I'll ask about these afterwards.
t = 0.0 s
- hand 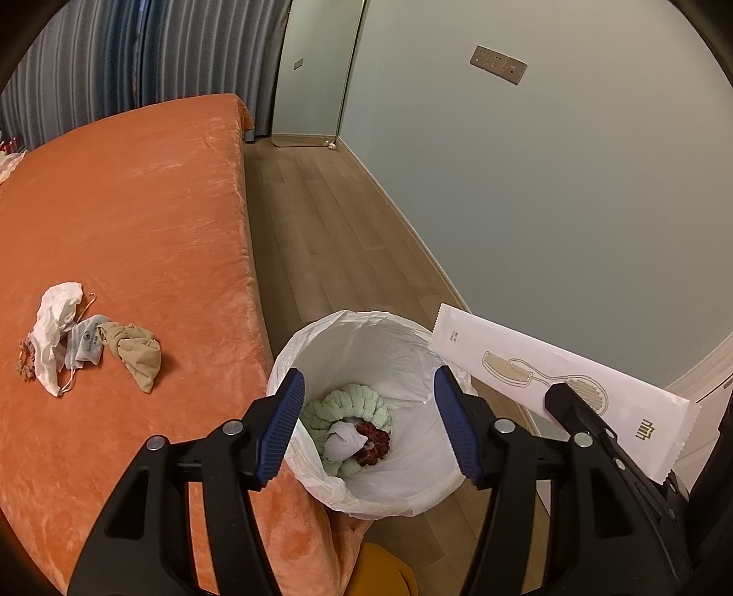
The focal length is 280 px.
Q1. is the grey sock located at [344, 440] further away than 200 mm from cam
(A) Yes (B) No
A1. A

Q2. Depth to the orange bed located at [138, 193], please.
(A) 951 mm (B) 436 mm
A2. B

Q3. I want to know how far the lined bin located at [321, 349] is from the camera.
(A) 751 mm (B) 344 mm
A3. B

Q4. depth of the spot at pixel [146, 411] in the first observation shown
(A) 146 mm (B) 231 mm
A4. B

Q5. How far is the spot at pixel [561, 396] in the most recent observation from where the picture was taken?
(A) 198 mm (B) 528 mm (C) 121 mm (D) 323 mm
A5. C

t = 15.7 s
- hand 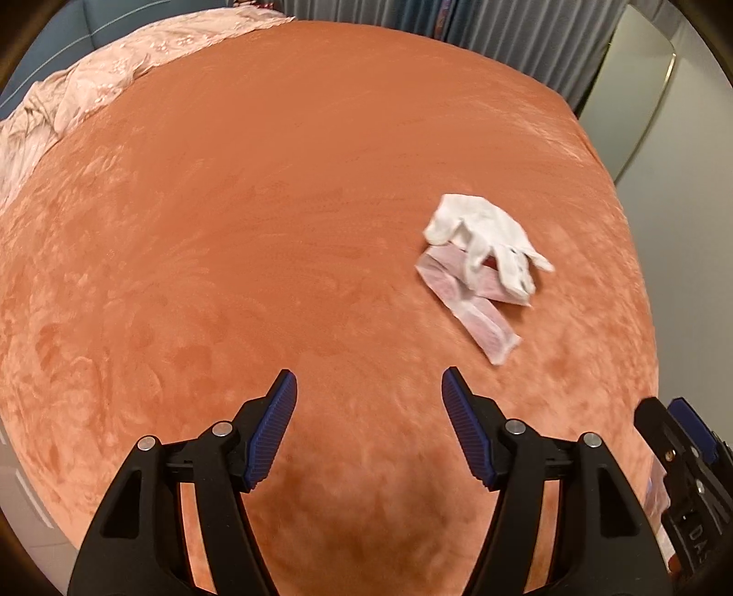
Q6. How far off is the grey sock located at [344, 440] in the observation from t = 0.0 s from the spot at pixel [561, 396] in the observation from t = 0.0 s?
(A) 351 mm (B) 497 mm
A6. A

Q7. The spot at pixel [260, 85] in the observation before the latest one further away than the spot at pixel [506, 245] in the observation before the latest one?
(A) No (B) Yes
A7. B

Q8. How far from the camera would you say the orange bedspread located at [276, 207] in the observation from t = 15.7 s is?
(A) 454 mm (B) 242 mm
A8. B

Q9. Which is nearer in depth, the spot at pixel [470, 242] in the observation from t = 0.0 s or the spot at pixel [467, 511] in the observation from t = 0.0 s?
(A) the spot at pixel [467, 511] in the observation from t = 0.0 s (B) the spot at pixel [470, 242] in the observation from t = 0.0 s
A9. A

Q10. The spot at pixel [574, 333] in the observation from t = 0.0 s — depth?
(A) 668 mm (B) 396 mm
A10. A

